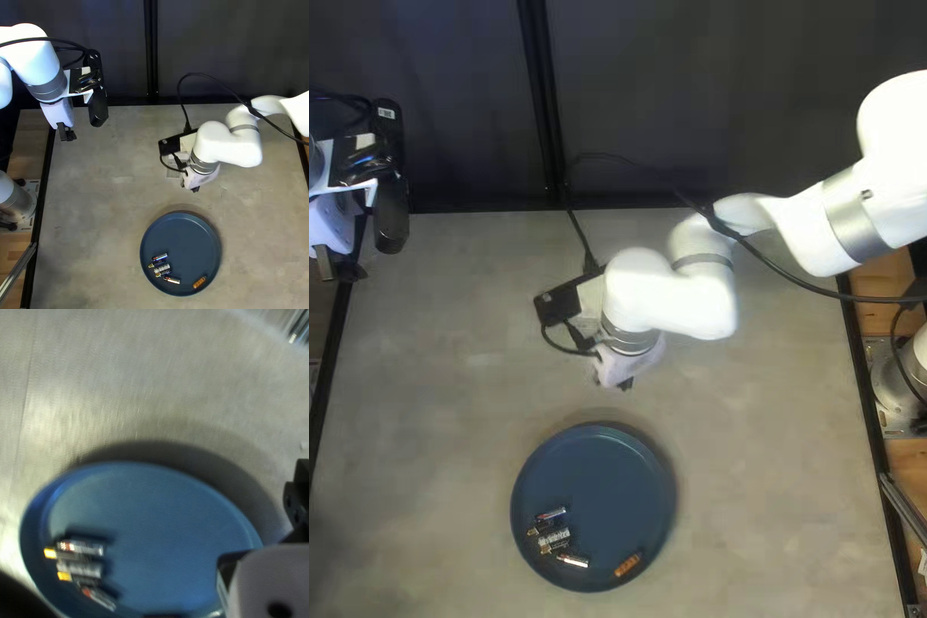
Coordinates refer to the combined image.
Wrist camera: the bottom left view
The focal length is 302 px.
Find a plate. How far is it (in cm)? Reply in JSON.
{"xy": [141, 510], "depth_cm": 29.2}
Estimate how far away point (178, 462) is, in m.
0.267
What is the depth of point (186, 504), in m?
0.283
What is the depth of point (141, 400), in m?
0.244
